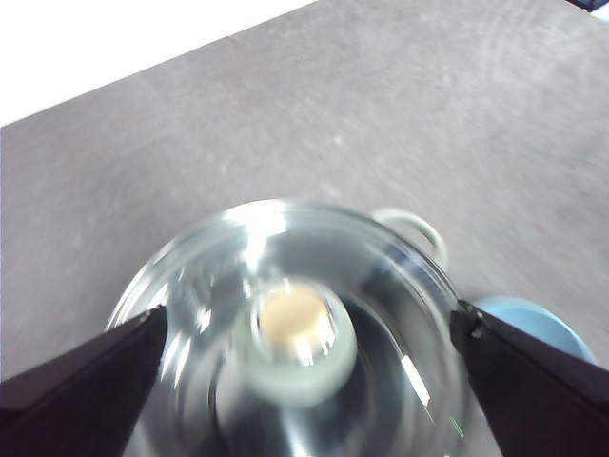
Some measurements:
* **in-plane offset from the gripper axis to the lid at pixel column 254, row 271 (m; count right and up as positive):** -0.05, -0.08
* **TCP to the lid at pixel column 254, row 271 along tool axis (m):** 0.19
